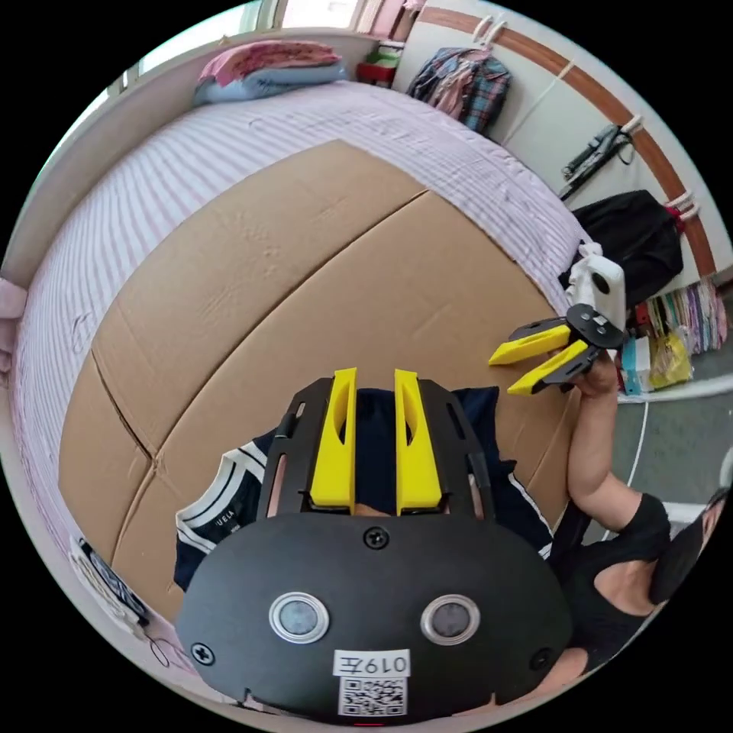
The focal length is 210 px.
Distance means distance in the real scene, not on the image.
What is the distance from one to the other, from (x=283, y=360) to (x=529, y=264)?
643 mm

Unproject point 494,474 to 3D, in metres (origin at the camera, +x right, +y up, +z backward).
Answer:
(0.213, -0.175, -0.304)

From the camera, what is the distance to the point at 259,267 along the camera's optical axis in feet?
0.991

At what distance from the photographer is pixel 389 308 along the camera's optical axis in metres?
0.336

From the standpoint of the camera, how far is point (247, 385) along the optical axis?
28.2 centimetres

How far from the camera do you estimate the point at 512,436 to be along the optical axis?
1.154 feet

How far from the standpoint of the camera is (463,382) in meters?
0.341

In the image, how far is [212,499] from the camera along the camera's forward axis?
0.240 m

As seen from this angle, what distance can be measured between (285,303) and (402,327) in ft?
0.612

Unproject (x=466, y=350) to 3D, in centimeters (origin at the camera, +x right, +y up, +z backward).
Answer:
(16.8, 3.6, -35.0)

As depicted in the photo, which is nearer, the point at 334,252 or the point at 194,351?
the point at 194,351

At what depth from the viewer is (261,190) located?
0.315 m

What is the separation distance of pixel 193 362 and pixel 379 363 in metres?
0.293

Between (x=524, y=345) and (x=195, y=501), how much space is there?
1.965 feet

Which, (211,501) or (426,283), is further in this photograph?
(426,283)

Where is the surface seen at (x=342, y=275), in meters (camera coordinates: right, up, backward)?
(-0.044, 0.156, -0.329)

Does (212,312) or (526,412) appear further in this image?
(526,412)

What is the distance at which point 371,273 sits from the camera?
1.111 feet

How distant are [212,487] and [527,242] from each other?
931mm

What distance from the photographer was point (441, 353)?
0.341m

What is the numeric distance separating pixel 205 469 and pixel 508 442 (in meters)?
0.529
